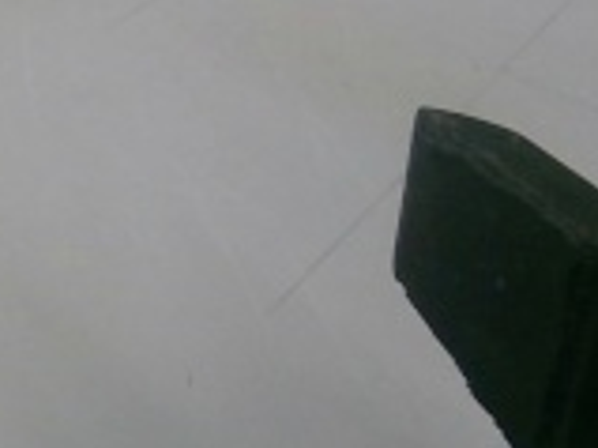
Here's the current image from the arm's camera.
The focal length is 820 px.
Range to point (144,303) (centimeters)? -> The estimated depth of point (144,303) from the camera is 21.3 centimeters.
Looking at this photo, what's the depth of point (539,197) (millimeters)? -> Point (539,197) appears at a camera distance of 87 millimeters.
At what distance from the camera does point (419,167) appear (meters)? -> Seen from the camera, point (419,167) lies at a depth of 0.103 meters.
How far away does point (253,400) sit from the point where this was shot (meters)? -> From the viewpoint of this photo, point (253,400) is 0.199 meters away.
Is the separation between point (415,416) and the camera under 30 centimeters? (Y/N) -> Y
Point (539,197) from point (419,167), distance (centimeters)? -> The estimated distance from point (419,167) to point (539,197) is 1.9 centimeters.
